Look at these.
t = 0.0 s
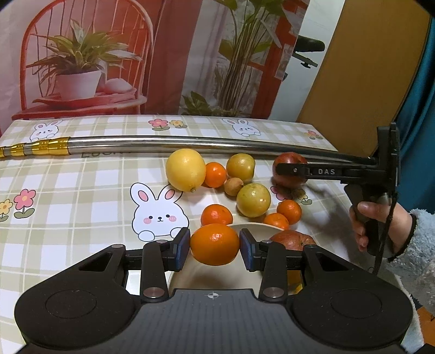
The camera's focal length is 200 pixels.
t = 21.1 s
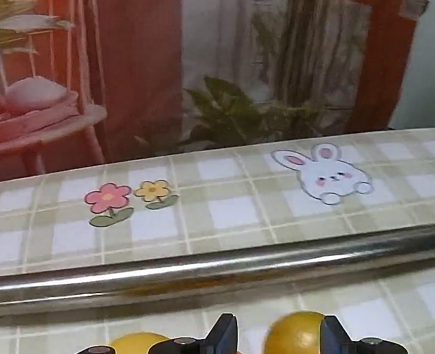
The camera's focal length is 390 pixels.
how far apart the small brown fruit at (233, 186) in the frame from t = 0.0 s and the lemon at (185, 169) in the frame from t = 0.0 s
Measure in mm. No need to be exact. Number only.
71
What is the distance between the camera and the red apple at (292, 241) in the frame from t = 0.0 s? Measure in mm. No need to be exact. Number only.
186
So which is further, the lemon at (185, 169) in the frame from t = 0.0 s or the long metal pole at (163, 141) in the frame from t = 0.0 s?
long metal pole
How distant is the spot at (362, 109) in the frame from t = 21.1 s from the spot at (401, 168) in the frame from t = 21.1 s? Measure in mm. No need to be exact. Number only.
284
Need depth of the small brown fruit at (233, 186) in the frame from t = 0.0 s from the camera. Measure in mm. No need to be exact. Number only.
282
